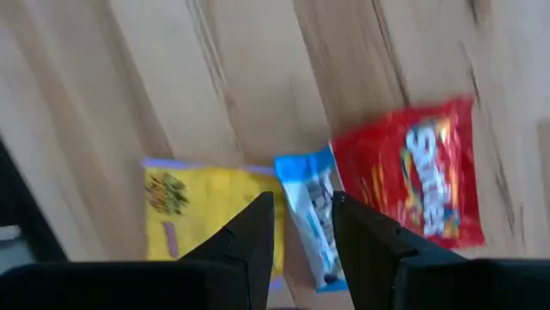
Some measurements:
Someone meant to say 'the left one' of the red packet located at (412,182) and the yellow packet located at (198,207), as the camera sees them, but said 'the right one' by mistake. Which did they intend, the red packet located at (412,182) or the yellow packet located at (198,207)? Format: JSON

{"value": "the yellow packet"}

If a wipe transition reveals the image starting from the right edge, is the gripper revealed before or after the red packet located at (412,182)? Format: JSON

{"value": "after"}

If the gripper's lateral error is its position minus the yellow packet located at (198,207)'s, with rightward positive in the camera view, is that error negative or positive? Format: JSON

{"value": "positive"}

